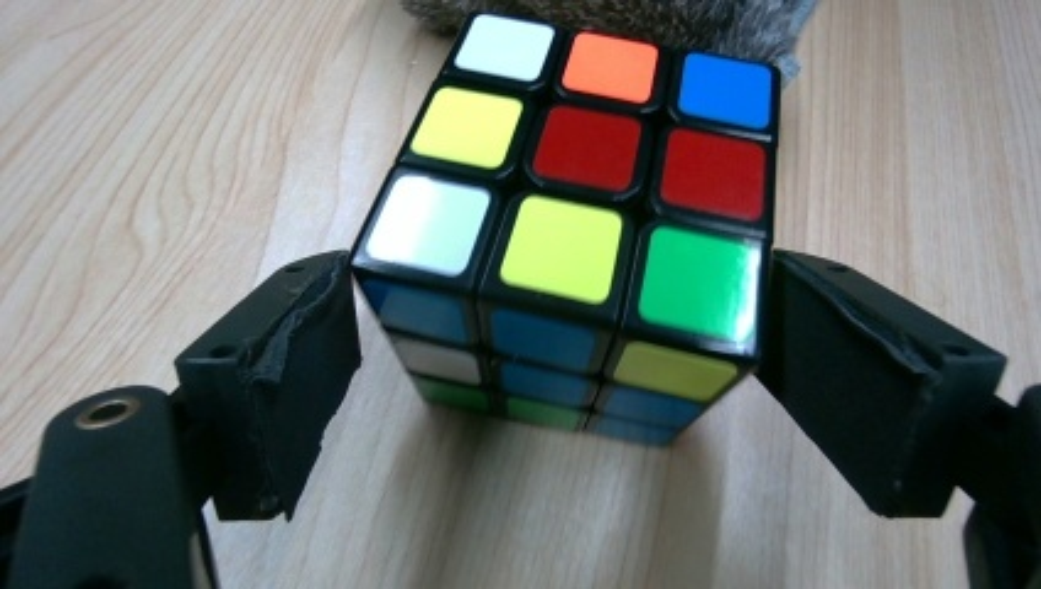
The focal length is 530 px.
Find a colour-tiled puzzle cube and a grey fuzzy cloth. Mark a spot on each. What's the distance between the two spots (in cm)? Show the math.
Colour-tiled puzzle cube: at (561, 249), depth ≈ 7.3 cm
Grey fuzzy cloth: at (750, 30), depth ≈ 13.5 cm
Offset across the image ≈ 8.1 cm
Depth offset = 13.5 - 7.3 = 6.2 cm
Total distance = √(offset across the image² + depth offset²) = √(8.1² + 6.2²) = 10.2 cm
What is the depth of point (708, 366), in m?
0.070
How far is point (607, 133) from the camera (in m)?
0.082
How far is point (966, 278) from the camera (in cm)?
13.5
